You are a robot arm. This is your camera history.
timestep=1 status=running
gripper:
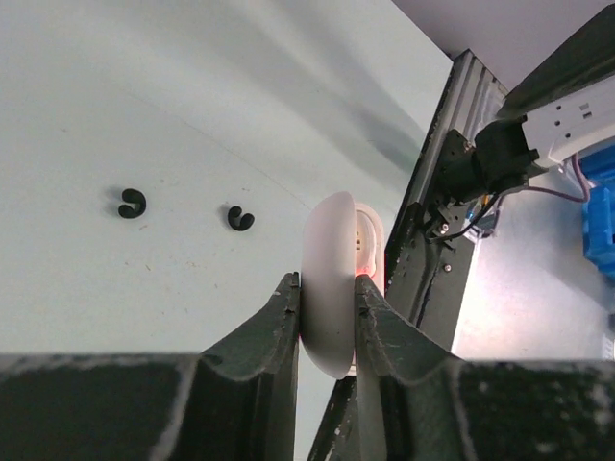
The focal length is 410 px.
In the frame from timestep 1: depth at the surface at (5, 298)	32.2 cm
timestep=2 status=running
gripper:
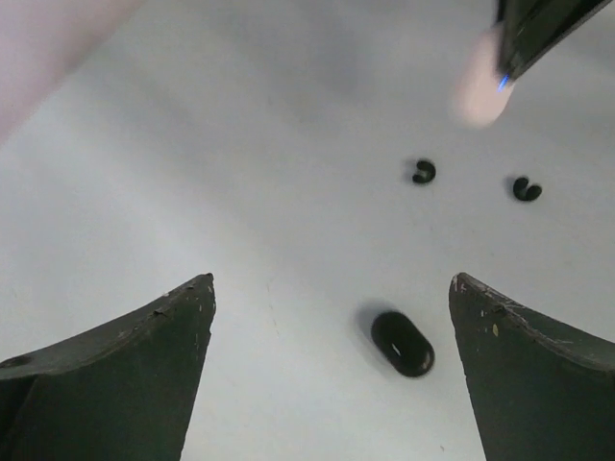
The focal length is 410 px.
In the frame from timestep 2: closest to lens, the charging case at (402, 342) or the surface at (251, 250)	the charging case at (402, 342)
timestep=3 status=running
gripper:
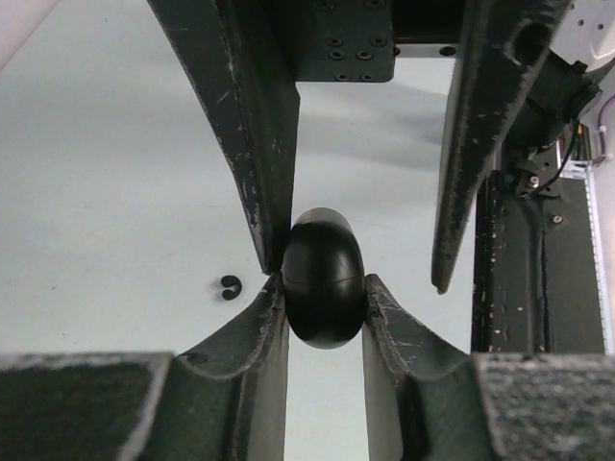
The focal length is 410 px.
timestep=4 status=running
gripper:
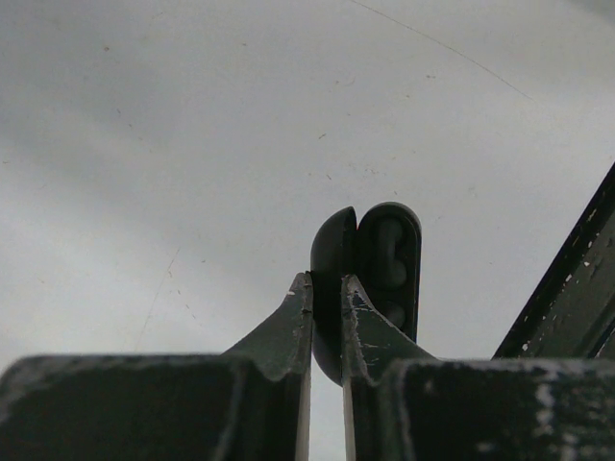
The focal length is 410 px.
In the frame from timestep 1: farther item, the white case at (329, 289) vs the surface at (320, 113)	the surface at (320, 113)
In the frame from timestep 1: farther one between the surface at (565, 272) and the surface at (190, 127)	the surface at (565, 272)
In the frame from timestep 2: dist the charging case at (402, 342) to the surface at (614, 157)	27.9 cm
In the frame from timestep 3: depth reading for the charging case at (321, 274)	11.5 cm
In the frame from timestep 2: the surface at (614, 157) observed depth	38.5 cm
